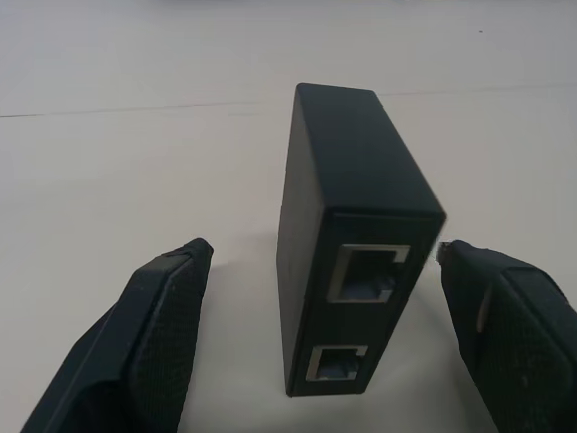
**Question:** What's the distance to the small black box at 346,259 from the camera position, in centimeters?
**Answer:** 6.6 centimeters

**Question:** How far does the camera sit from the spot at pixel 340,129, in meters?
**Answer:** 0.082 meters

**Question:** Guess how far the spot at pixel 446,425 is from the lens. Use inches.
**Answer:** 3.4 inches

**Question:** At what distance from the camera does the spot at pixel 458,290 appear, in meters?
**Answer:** 0.087 meters

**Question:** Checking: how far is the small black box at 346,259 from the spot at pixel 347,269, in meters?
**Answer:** 0.002 meters

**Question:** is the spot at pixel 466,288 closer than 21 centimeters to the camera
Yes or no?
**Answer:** yes

